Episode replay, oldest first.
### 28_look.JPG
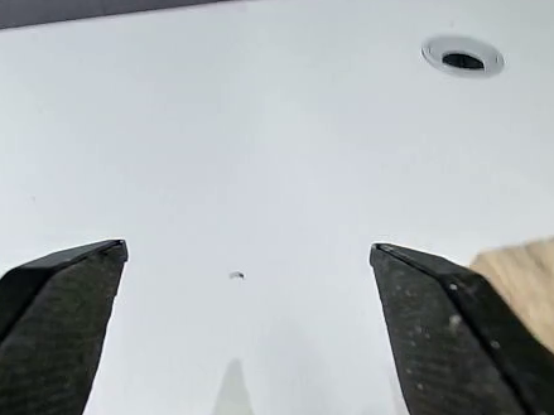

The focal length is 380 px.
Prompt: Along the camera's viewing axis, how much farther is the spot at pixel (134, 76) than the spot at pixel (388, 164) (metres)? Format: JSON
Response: {"answer_m": 0.05}

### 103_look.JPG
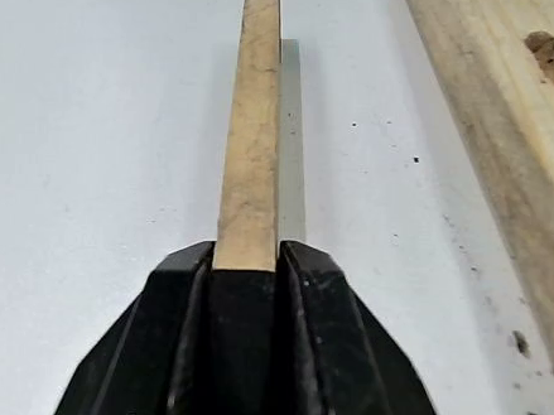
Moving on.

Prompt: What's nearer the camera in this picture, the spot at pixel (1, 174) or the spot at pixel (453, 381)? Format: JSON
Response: {"answer": "spot at pixel (453, 381)"}

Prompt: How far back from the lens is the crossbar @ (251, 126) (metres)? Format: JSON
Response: {"answer_m": 0.10}

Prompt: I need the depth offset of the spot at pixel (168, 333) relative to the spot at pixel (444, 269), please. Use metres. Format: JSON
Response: {"answer_m": -0.04}

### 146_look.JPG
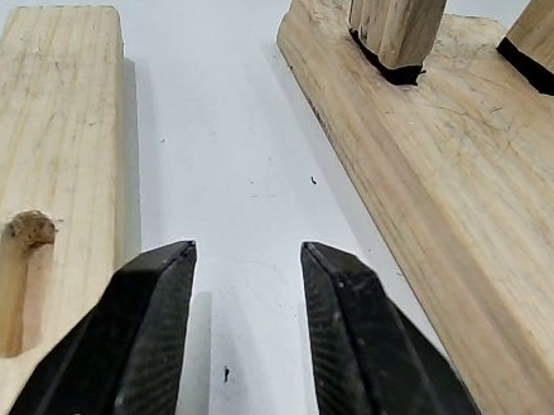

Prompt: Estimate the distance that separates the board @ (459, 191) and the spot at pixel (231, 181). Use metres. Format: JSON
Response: {"answer_m": 0.08}

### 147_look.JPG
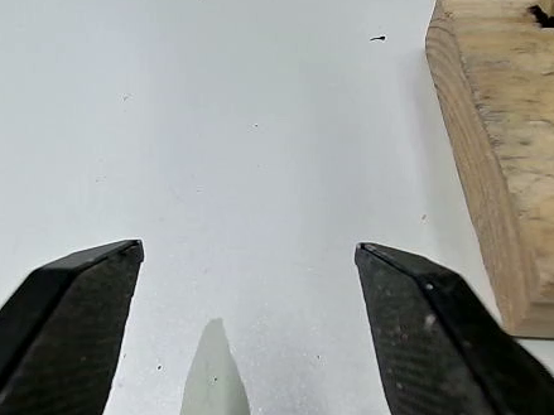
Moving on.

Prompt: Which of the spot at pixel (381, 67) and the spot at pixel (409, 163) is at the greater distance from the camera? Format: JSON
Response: {"answer": "spot at pixel (381, 67)"}

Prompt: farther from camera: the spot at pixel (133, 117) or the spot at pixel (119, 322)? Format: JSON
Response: {"answer": "spot at pixel (133, 117)"}

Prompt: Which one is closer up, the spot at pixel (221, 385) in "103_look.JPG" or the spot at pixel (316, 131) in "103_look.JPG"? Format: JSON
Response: {"answer": "spot at pixel (221, 385) in \"103_look.JPG\""}

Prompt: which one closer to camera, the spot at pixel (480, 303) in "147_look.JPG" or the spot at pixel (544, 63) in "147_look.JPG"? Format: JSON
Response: {"answer": "spot at pixel (480, 303) in \"147_look.JPG\""}

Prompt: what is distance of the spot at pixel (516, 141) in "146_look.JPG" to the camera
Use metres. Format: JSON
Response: {"answer_m": 0.16}

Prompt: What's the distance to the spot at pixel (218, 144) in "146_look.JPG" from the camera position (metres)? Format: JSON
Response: {"answer_m": 0.15}

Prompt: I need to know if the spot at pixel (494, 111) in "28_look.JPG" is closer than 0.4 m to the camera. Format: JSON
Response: {"answer": true}

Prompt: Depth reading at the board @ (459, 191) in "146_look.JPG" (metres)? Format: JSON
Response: {"answer_m": 0.13}

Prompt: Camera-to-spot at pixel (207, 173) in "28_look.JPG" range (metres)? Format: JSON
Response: {"answer_m": 0.22}

